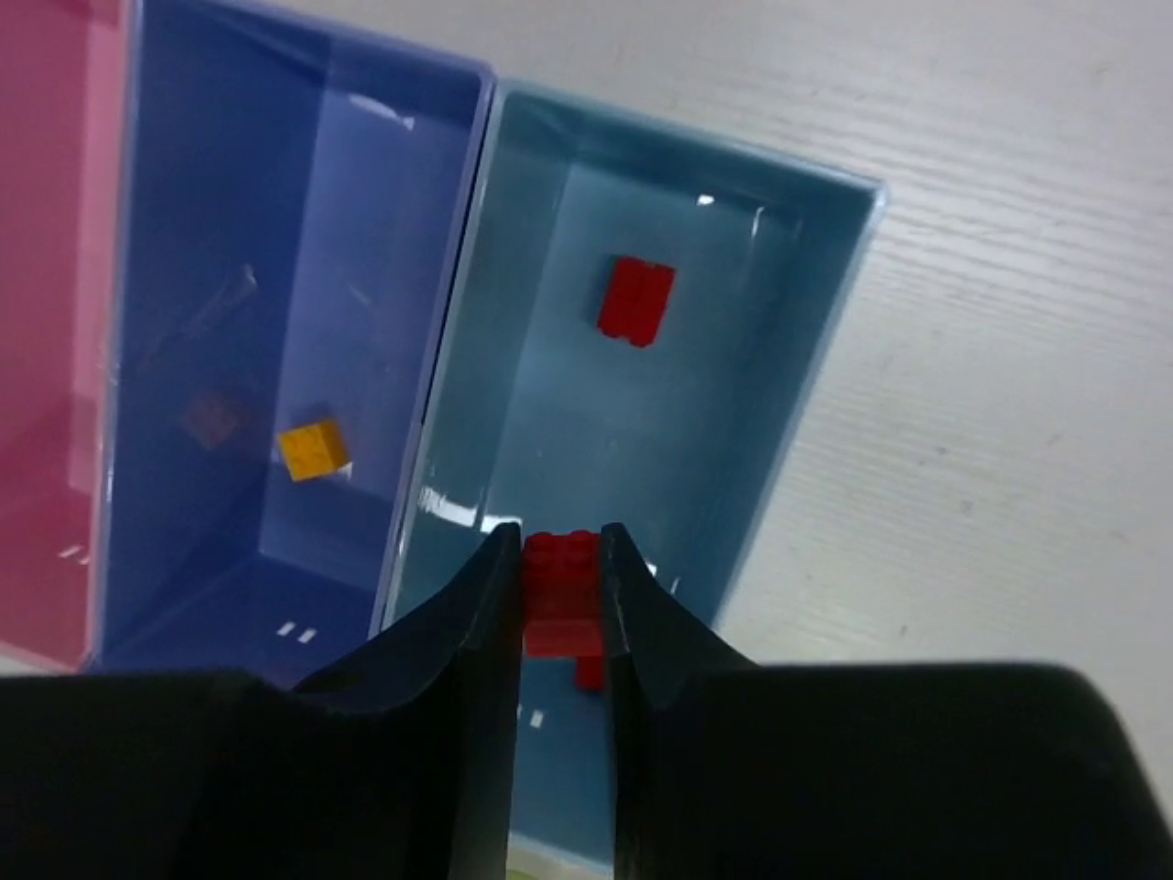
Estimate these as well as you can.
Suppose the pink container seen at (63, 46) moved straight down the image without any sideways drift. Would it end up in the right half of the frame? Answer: no
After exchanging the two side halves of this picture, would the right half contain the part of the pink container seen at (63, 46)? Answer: yes
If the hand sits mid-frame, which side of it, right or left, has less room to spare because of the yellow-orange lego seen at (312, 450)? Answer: left
